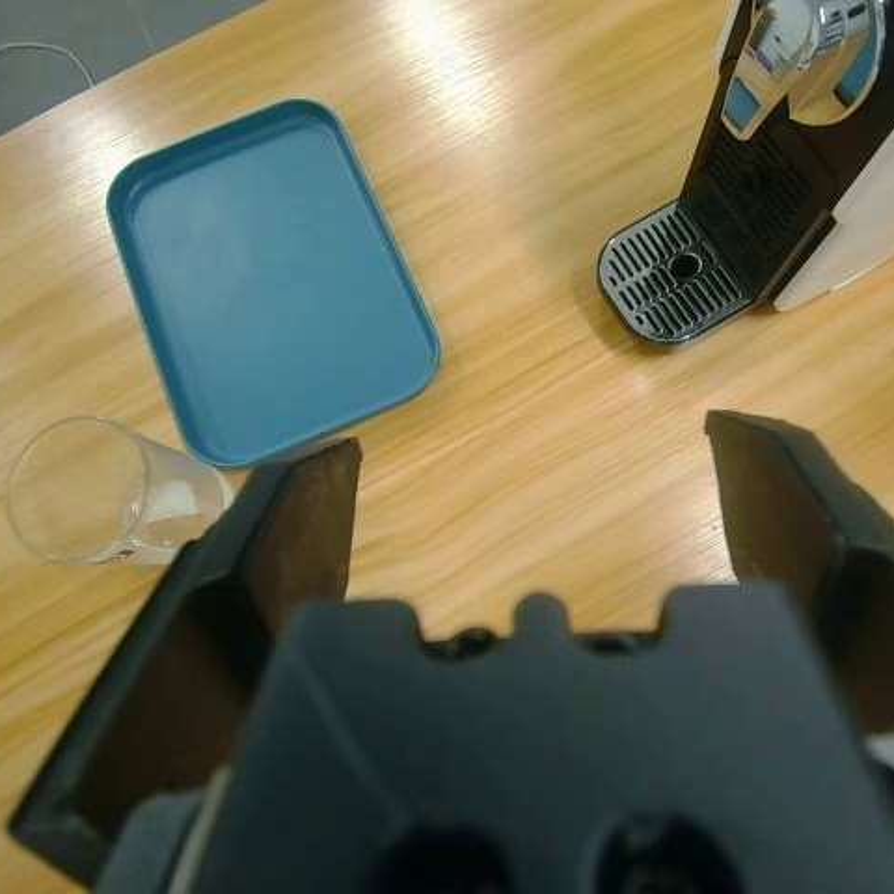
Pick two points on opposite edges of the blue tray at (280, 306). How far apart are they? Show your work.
Real size ≈ 17.2 cm
Edges: (147, 334), (391, 236)
Size in the image = √((391 - 147)² + (334 - 236)²) = 263 px
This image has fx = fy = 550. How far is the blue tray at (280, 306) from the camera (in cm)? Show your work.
Depth = focal length · real size / size in the image = 550 · 17.2 / 263 = 36.0 cm
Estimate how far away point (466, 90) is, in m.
0.398
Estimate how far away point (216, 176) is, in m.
0.386
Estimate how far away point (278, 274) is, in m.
0.372
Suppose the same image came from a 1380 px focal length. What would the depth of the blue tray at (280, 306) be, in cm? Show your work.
Depth = focal length · real size / size in the image = 1380 · 17.2 / 263 = 90.3 cm
